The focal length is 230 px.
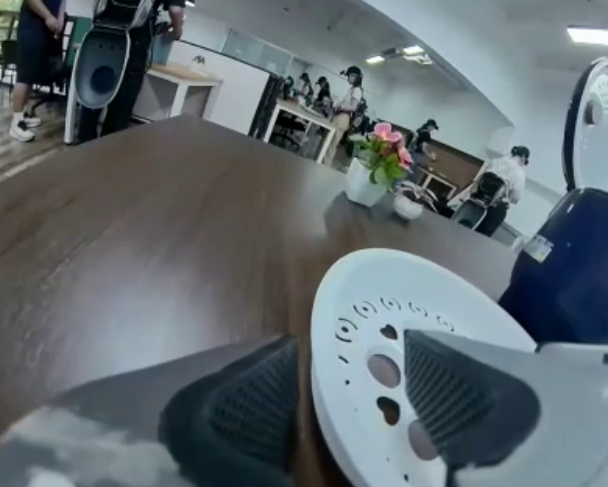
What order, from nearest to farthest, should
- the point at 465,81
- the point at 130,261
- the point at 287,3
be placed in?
the point at 130,261, the point at 465,81, the point at 287,3

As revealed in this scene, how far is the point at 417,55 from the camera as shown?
3348mm

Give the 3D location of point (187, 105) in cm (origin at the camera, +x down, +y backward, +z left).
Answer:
(-134.3, -209.6, 122.1)

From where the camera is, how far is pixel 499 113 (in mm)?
2358

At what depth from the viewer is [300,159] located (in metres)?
0.51

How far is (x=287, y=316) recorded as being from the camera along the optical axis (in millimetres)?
171

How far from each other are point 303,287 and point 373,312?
61mm

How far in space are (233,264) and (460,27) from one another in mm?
3507

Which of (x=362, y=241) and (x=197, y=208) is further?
(x=362, y=241)

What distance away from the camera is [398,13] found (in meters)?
1.70

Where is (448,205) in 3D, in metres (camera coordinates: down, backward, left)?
(-0.545, -3.071, -2.138)

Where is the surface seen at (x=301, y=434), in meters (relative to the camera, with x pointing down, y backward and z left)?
(0.099, -0.108, 0.005)

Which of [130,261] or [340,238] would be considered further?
[340,238]

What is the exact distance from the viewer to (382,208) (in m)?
0.46

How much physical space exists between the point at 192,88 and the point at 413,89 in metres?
4.88

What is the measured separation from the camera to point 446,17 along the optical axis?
1676mm

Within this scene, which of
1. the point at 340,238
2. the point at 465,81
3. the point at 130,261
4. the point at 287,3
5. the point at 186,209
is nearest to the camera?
the point at 130,261

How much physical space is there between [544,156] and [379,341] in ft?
13.15

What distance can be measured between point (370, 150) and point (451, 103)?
5261mm

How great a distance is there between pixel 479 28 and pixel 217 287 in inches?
147.41

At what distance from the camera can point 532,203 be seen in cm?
234.7

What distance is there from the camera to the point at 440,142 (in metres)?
4.01
